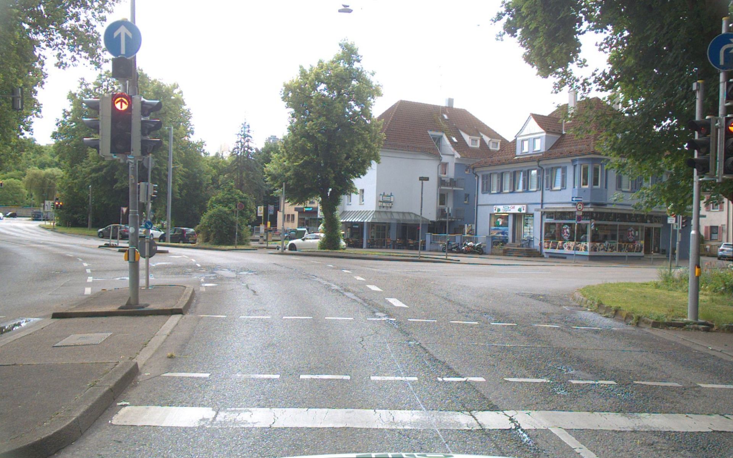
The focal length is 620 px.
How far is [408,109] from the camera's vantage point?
6311cm

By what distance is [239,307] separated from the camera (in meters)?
11.5

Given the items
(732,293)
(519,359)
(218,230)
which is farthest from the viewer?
(218,230)

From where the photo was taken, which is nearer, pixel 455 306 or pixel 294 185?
pixel 455 306

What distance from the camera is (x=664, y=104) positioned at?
15.4 metres

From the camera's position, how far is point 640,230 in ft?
151

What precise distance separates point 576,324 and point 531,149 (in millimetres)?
40547

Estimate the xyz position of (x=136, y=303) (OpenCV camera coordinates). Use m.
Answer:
(-3.94, 1.24, 10.30)

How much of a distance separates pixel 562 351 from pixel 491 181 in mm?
46601

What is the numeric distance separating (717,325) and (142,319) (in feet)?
31.5

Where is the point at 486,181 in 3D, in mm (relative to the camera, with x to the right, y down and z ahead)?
(9931, -3672, 53876)

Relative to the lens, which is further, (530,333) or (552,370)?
(530,333)

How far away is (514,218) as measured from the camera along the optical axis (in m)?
50.8

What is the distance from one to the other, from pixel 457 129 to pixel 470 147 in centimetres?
278

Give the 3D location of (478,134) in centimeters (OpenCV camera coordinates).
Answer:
(1084, -878, 6284)

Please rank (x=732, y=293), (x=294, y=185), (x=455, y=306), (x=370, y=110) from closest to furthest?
1. (x=455, y=306)
2. (x=732, y=293)
3. (x=370, y=110)
4. (x=294, y=185)

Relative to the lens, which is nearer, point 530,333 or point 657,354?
point 657,354

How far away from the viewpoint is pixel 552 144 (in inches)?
1905

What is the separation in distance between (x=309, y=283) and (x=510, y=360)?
393 inches

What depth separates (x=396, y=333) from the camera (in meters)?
8.92

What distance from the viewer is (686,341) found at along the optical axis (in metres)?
9.21

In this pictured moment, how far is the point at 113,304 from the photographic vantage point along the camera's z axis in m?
10.9

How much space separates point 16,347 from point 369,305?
20.6 ft
